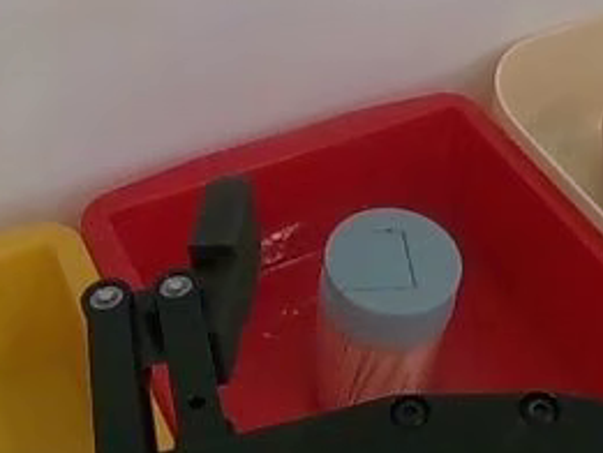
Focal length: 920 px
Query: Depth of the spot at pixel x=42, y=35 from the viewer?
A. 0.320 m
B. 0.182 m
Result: A
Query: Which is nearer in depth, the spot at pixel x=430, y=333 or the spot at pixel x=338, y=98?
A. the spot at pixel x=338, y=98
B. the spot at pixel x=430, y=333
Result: B
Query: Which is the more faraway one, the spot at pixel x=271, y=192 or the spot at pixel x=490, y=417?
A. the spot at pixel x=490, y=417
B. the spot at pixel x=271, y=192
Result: B
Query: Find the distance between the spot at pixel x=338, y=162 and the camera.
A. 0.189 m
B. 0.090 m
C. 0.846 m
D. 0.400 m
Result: D
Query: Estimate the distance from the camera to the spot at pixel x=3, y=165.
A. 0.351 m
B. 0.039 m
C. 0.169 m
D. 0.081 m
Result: A
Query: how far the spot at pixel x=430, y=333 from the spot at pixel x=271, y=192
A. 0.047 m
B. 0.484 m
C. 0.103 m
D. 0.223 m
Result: C
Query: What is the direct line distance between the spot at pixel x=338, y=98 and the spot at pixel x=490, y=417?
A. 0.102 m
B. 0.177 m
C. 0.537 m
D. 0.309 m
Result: D
